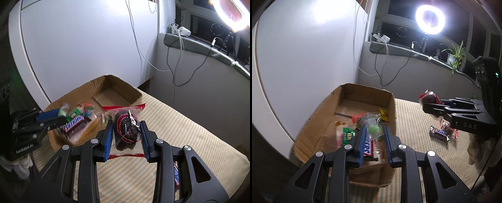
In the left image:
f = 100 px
Query: The striped bed at (179, 125) — depth?
Result: around 0.236 m
Query: How far does the red-and-green sweet at (88, 109) lie from the point of view of this shot?
Result: around 0.217 m
Query: What's the distance from my viewpoint to point (206, 72)?
Result: around 0.362 m
Query: Report the point-to-point distance between the striped bed at (179, 125) and the red-and-green sweet at (88, 109).
Result: around 0.249 m
Query: Based on this photo, what's the distance between point (206, 72) and point (112, 148)?
Result: around 0.555 m
Query: What is the distance between the camera and point (49, 81)?
Result: around 0.217 m
